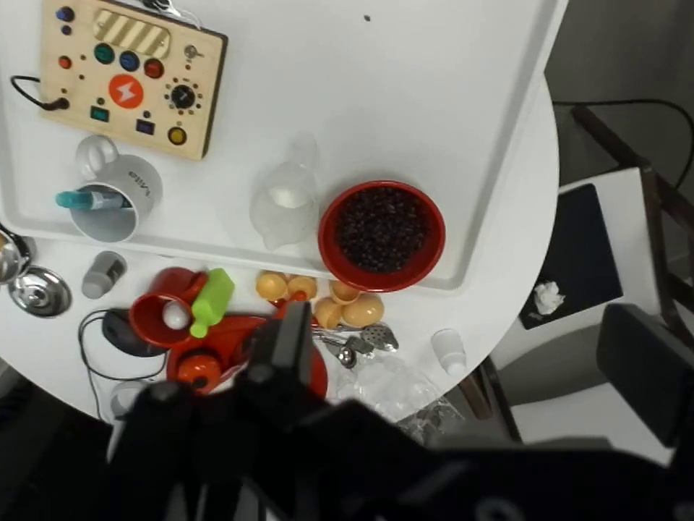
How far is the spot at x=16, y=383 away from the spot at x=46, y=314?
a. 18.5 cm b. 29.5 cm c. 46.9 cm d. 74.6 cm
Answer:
d. 74.6 cm
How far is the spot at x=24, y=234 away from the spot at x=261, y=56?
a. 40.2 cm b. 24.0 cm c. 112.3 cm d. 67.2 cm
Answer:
a. 40.2 cm
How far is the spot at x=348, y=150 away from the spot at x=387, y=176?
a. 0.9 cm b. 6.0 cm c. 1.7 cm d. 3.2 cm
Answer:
b. 6.0 cm
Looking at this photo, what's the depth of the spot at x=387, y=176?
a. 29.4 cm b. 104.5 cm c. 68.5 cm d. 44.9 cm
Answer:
c. 68.5 cm
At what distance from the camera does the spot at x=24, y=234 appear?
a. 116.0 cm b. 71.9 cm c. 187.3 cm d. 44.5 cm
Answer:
b. 71.9 cm
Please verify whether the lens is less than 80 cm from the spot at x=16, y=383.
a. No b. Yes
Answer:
a. No
